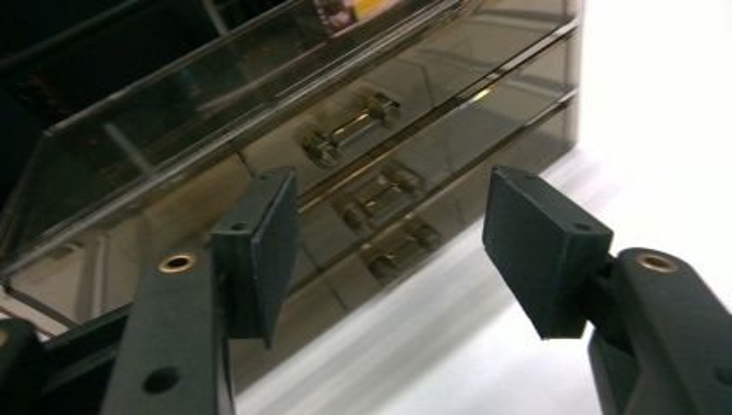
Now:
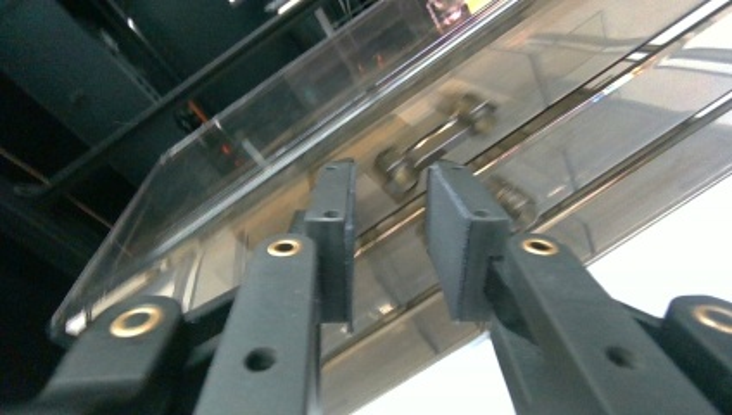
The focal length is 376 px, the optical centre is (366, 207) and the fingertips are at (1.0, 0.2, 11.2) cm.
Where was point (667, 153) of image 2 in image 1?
[509, 149]
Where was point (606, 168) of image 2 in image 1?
[471, 158]
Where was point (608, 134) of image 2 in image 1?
[473, 133]
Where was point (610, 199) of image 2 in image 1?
[474, 181]
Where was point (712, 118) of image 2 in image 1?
[536, 126]
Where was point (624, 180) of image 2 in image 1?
[483, 168]
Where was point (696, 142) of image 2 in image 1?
[527, 143]
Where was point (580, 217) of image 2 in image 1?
[454, 194]
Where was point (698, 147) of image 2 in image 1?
[528, 147]
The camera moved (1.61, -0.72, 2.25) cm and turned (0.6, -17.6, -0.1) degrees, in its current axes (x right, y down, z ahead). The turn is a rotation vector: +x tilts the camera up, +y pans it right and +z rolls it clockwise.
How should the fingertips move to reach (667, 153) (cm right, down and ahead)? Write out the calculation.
Match in image 1: (509, 149)
Lens distortion: small
Corrected for the turn = (509, 149) rotated by (-0.6, 17.6, 0.1) degrees = (664, 143)
Shift in y = 143 - 153 = -10 px
Pixels from centre = 143 - 207 = -64 px
Depth = (focal length * move down - pixels from centre * move ahead) / shift = (376 * (-0.72) - (-64) * 2.25) / (-10) = (-270.72 - (-144)) / (-10) = -126.72 / (-10) = 12.7 cm
Right of the camera ≈ 10.3 cm
Down from the camera ≈ -1.9 cm
From the fingertips = (right, down, depth) - fingertips = (10.3, -1.9, 12.7) - (1.0, 0.2, 11.2) = (9.3, -2.1, 1.5) cm
Would the fingertips close on that exact spot? no
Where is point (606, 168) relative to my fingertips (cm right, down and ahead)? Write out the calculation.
Match in image 1: (471, 158)
Lens distortion: small
Corrected for the turn = (471, 158) rotated by (-0.6, 17.6, 0.1) degrees = (612, 155)
Shift in y = 155 - 168 = -13 px
Pixels from centre = 155 - 207 = -52 px
Depth = (focal length * move down - pixels from centre * move ahead) / shift = (376 * (-0.72) - (-52) * 2.25) / (-13) = (-270.72 - (-117)) / (-13) = -153.72 / (-13) = 11.8 cm
Right of the camera = (x - centre x) * depth / focal length = (606 - 366) * 11.8 / 376 = 7.5 cm
Down from the camera = (y - centre y) * depth / focal length = (168 - 207) * 11.8 / 376 = -1.2 cm
From the fingertips = (right, down, depth) - fingertips = (7.5, -1.2, 11.8) - (1.0, 0.2, 11.2) = (6.5, -1.4, 0.6) cm
Would the fingertips close on that exact spot? no
